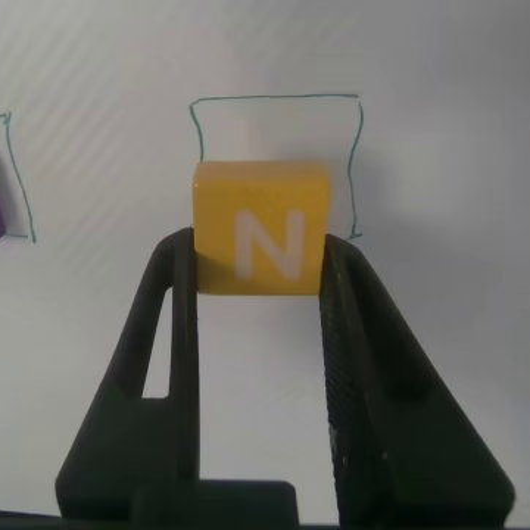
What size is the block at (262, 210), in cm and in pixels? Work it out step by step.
Physical size ≈ 3.3 cm
Edges: (262, 161), (262, 293)
Apparent size = 293 − 161 = 132 px
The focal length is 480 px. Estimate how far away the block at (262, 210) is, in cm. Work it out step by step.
Distance from the camera = focal length × physical size / apparent size = 480 × 3.3 / 132 = 12.0 cm
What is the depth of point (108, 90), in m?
0.14
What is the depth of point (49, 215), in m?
0.16
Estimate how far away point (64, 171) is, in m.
0.16
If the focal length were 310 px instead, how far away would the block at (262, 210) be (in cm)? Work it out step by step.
Distance from the camera = focal length × physical size / apparent size = 310 × 3.3 / 132 = 7.8 cm
